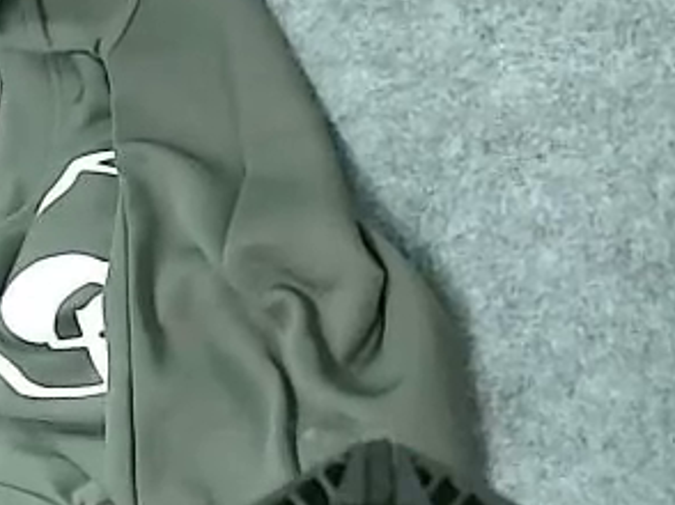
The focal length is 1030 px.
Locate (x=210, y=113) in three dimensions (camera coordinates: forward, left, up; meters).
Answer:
(0.352, 0.042, 0.046)

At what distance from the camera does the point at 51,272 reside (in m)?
0.345

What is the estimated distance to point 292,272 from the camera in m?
0.313

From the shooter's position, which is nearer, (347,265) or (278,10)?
(347,265)

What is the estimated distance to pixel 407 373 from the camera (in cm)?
29.1

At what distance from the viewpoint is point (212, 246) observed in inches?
12.92

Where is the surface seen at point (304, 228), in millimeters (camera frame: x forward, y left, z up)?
(313, 10, 7)

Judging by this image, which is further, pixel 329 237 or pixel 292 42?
pixel 292 42

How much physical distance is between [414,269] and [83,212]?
4.68 inches

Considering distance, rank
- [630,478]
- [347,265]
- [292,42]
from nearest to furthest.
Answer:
[630,478] → [347,265] → [292,42]

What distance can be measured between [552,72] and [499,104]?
0.75 inches

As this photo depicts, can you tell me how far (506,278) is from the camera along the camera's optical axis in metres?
0.307

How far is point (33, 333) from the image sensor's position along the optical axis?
0.338 meters

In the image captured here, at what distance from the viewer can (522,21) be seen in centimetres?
32.9

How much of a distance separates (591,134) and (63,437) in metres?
0.188

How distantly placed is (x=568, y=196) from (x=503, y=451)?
7.9 cm

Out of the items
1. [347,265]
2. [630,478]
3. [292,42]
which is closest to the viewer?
[630,478]

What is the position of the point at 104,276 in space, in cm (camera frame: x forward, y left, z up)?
(34.0, 7.3, -0.8)

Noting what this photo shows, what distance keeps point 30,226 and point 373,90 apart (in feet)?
0.401

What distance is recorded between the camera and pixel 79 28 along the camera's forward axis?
375 mm

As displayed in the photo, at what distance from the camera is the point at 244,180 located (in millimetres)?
338

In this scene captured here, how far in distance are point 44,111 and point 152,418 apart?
124 mm

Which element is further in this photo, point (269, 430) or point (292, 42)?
point (292, 42)
